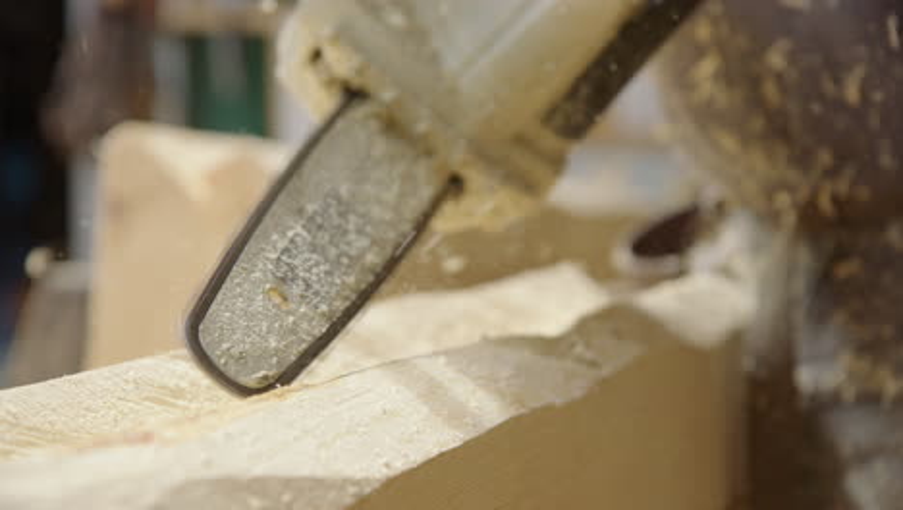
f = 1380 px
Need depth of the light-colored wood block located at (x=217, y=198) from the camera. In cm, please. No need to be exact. The light-colored wood block located at (x=217, y=198) sits about 86 centimetres away.
